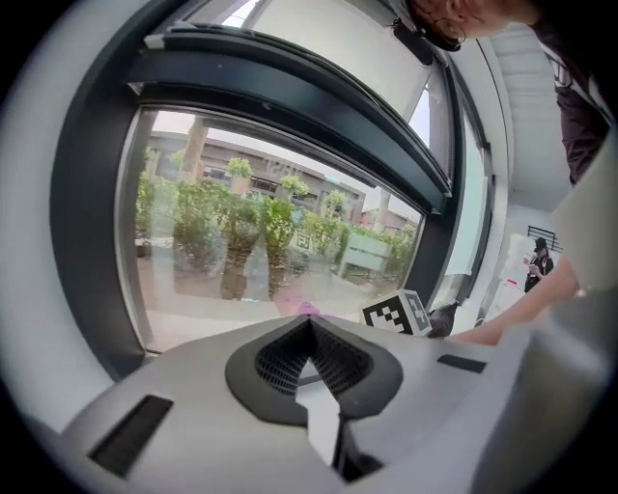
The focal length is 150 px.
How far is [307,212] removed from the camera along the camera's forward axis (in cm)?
31.3

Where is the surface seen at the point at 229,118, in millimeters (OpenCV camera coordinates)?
(-133, -212, 179)

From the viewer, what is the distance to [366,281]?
0.440 m

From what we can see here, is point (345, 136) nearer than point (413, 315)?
No

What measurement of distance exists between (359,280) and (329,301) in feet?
0.369

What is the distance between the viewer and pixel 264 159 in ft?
0.814

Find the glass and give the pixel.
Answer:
(250, 240)

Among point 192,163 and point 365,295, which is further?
point 365,295

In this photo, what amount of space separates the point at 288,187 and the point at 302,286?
0.236 metres

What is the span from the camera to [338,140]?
8.43 inches

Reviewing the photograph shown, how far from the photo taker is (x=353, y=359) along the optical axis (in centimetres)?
6.1

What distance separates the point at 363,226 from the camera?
1.238 feet

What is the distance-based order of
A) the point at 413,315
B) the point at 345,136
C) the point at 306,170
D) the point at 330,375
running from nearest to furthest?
the point at 330,375, the point at 413,315, the point at 345,136, the point at 306,170

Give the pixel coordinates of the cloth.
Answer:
(298, 307)

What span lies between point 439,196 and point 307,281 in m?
0.483

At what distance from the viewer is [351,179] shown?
321 millimetres

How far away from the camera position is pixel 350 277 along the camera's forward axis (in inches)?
16.11

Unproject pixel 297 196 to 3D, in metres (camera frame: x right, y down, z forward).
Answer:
(-0.023, -0.102, 0.295)

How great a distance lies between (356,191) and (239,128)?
0.285 metres
